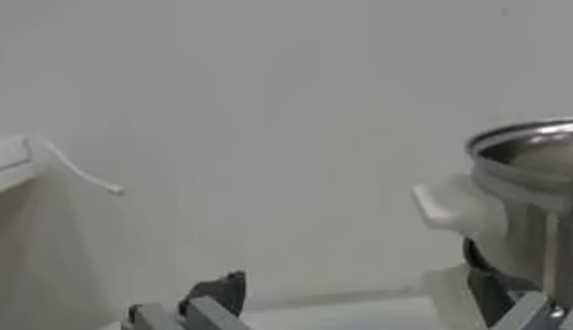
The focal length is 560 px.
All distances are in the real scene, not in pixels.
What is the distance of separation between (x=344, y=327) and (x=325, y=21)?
33.7 centimetres

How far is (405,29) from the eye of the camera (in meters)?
0.609

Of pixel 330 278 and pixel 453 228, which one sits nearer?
pixel 453 228

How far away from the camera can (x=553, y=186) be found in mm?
259

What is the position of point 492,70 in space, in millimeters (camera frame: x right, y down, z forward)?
(232, -106, 610)

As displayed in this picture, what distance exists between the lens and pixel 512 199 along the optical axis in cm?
28.5

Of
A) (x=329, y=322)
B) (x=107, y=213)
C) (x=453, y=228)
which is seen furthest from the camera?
(x=107, y=213)

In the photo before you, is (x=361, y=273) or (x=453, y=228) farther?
(x=361, y=273)

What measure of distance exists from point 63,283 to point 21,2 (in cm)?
33.0

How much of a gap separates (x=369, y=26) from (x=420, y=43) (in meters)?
0.060

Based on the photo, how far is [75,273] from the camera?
69.8 cm

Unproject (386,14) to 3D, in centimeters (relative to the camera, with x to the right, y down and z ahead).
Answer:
(11.2, -16.6, 60.7)

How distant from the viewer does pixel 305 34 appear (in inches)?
24.37

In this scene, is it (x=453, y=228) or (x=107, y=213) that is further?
(x=107, y=213)

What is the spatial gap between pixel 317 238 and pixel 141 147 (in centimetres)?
23.0

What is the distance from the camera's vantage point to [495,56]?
0.607 meters

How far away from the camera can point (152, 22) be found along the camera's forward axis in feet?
2.064

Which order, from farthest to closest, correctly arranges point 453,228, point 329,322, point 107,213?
1. point 107,213
2. point 329,322
3. point 453,228

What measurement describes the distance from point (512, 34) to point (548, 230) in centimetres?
39.8

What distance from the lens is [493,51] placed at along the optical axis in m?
0.606

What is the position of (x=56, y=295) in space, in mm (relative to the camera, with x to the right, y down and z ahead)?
(-277, 158, 705)

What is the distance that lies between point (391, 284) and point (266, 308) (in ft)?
0.507

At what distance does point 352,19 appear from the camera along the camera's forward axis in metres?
0.611
